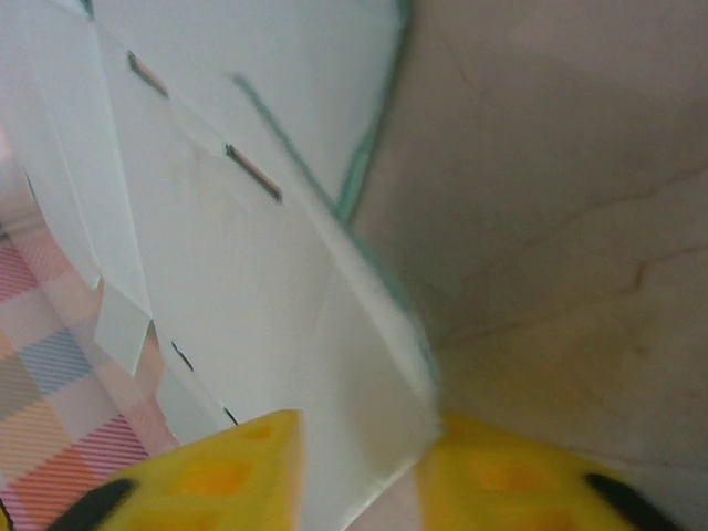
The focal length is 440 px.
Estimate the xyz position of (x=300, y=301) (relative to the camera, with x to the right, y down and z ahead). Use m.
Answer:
(-0.012, 0.008, 0.107)

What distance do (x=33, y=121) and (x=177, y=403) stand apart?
0.187 meters

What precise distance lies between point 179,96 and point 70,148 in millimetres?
126

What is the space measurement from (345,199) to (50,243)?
406 millimetres

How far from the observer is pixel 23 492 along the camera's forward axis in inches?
24.91

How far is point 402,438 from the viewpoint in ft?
0.330

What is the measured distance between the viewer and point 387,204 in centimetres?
7.2

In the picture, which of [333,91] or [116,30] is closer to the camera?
[333,91]

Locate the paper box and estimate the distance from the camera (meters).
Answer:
(266, 254), 0.109 meters

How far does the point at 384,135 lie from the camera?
0.217 ft

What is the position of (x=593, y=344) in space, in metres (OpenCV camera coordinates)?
(0.032, 0.010, 0.057)

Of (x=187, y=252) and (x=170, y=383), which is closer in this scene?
(x=187, y=252)

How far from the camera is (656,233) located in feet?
0.151

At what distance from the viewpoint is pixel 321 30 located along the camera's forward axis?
66 mm

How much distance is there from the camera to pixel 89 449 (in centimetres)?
68.6

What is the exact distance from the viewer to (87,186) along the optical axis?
0.672 ft

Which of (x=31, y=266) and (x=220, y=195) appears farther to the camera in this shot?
(x=31, y=266)

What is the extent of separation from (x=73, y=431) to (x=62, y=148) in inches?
25.66
